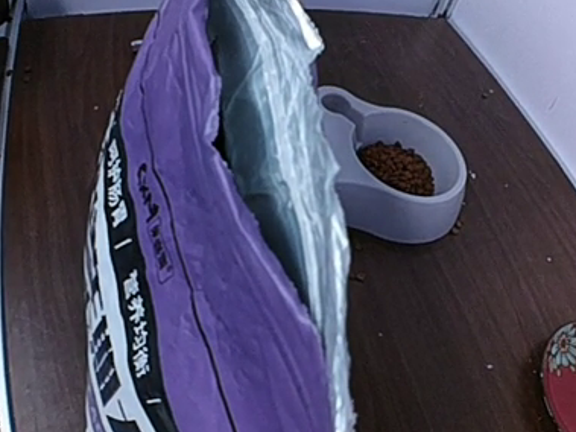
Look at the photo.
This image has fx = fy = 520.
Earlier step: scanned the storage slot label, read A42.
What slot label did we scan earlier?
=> A42
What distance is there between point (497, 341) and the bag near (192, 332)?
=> Around 42.0 cm.
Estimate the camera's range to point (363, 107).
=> Depth: 55.6 cm.
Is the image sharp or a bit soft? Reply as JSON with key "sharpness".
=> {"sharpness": "a bit soft"}
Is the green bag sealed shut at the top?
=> The bag is purple, not green, and its top is open.
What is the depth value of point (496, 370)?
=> The camera is 44.5 cm from point (496, 370).
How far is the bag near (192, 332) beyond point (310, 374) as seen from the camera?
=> Just about 3.7 cm.
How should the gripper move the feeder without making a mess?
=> Keep it level, move slowly
